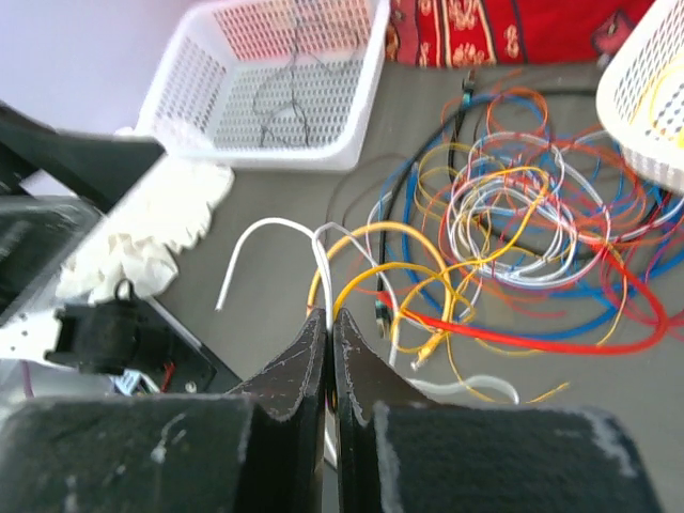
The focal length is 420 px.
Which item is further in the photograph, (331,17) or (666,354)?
(331,17)

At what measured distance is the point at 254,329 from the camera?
0.541 meters

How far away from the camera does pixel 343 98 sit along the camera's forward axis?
59.2 cm

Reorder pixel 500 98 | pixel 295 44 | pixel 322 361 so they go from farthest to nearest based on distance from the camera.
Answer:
pixel 295 44 > pixel 500 98 > pixel 322 361

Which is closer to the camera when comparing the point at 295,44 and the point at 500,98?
the point at 500,98

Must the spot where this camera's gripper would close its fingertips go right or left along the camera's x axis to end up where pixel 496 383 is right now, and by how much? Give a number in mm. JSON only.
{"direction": "right", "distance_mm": 157}

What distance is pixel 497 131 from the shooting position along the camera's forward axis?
0.494 m

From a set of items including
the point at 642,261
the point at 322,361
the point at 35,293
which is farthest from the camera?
the point at 642,261

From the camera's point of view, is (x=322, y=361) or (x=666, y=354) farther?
(x=666, y=354)

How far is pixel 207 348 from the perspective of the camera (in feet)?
1.833

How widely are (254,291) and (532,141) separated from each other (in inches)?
15.20

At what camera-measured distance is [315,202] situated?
22.24 inches

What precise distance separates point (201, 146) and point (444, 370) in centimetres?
49.6

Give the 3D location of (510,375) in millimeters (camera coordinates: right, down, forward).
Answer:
(166, 114, 410)

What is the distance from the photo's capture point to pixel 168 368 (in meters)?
0.557

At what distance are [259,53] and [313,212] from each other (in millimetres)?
307

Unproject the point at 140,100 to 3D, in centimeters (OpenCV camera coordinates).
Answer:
(-34.3, -27.1, 70.8)

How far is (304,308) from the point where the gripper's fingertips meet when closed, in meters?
0.379

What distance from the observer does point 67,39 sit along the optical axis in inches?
23.26

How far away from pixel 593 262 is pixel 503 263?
0.083 metres

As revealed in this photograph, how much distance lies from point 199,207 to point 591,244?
510 mm

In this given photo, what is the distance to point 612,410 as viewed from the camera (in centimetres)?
37.0

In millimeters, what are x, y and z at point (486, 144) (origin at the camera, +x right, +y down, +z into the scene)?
(171, -136, 493)

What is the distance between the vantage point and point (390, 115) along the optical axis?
1.843 ft

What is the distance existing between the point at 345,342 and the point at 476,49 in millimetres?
514

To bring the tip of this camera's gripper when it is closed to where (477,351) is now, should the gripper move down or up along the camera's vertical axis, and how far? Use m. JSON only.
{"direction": "down", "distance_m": 0.073}

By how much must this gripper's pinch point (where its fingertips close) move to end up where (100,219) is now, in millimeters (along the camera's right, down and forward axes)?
(-114, -40, 53)
